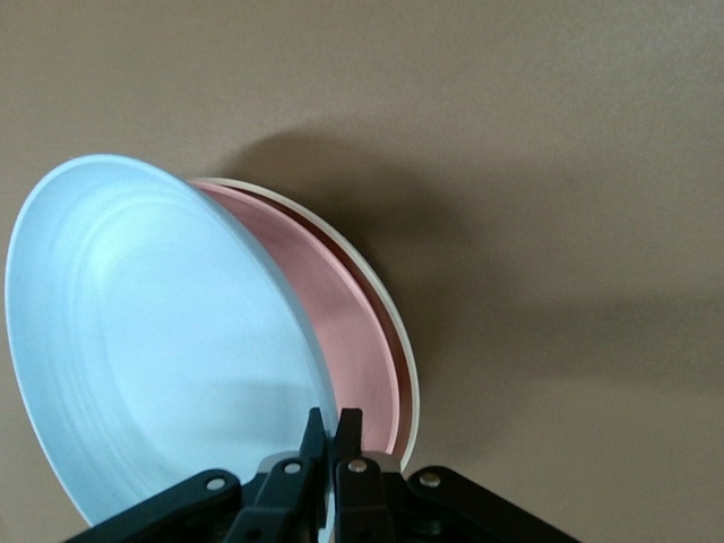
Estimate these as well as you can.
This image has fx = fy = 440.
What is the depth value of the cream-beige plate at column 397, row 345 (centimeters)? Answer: 19.4
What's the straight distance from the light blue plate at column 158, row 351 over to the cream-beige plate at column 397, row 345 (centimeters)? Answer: 11.5
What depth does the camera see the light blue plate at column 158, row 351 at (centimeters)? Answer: 21.1
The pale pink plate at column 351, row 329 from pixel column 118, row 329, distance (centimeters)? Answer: 11.7
